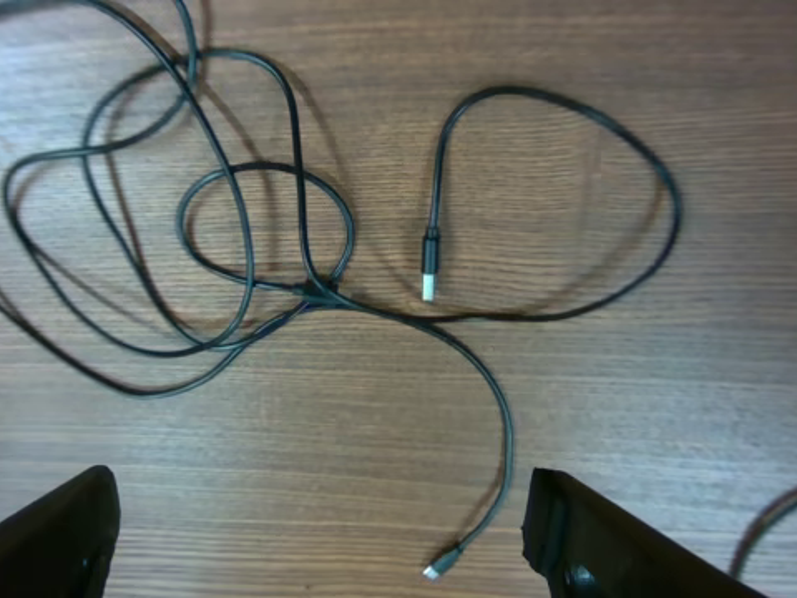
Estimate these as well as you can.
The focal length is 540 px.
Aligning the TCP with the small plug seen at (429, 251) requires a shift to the right.
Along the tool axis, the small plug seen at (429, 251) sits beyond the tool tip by six inches.
